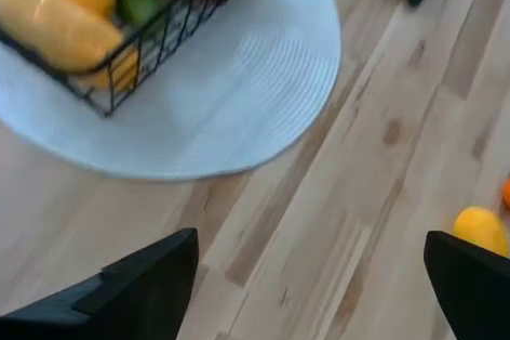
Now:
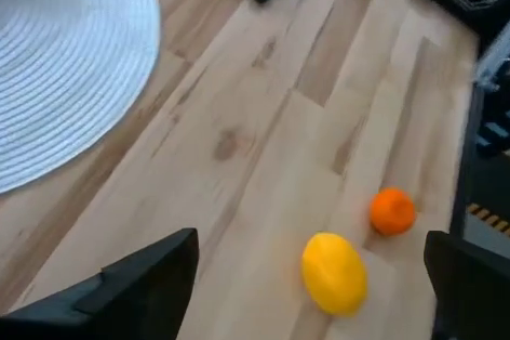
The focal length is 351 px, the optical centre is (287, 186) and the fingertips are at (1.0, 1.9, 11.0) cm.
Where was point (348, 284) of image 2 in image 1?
[495, 245]
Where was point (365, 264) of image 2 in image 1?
[507, 234]
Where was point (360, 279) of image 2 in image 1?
[507, 244]
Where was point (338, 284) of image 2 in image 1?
[489, 244]
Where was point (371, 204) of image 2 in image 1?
[504, 186]
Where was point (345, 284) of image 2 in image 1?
[493, 245]
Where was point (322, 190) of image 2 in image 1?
[464, 172]
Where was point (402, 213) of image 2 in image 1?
out of view
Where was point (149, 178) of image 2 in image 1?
[341, 159]
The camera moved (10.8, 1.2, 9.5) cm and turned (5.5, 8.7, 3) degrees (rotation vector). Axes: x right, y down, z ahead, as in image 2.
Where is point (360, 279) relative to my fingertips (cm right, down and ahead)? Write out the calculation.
Match in image 1: (507, 244)
Lens distortion: small
With the camera's turn undone = (507, 244) rotated by (-5.5, -8.7, -3) degrees = (445, 264)
Disparity in x = 445 − 360 = 85 px
Pixels from centre = 445 − 287 = 158 px
Depth = (focal length × move right − pixels from centre × move ahead) / disparity = (351 × 10.8 − 158 × 9.5) / 85 = (3790.8 − 1501) / 85 = 2289.8 / 85 = 26.9 cm
Right of the camera = (x − centre x) × depth / focal length = (360 − 287) × 26.9 / 351 = 5.6 cm
Down from the camera = (y − centre y) × depth / focal length = (279 − 186) × 26.9 / 351 = 7.1 cm
From the fingertips = (right, down, depth) − fingertips = (5.6, 7.1, 26.9) − (1.0, 1.9, 11.0) = (4.6, 5.2, 15.9) cm
Is that point where the fingertips would close? no
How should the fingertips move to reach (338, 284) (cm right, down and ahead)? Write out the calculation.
Match in image 1: (489, 244)
Lens distortion: small
With the camera's turn undone = (489, 244) rotated by (-5.5, -8.7, -3) degrees = (430, 265)
Disparity in x = 430 − 338 = 92 px
Pixels from centre = 430 − 287 = 143 px
Depth = (focal length × move right − pixels from centre × move ahead) / disparity = (351 × 10.8 − 143 × 9.5) / 92 = (3790.8 − 1358.5) / 92 = 2432.3 / 92 = 26.4 cm
Right of the camera = (x − centre x) × depth / focal length = (338 − 287) × 26.4 / 351 = 3.8 cm
Down from the camera = (y − centre y) × depth / focal length = (284 − 186) × 26.4 / 351 = 7.4 cm
From the fingertips = (right, down, depth) − fingertips = (3.8, 7.4, 26.4) − (1.0, 1.9, 11.0) = (2.8, 5.5, 15.4) cm
Is that point where the fingertips would close? no
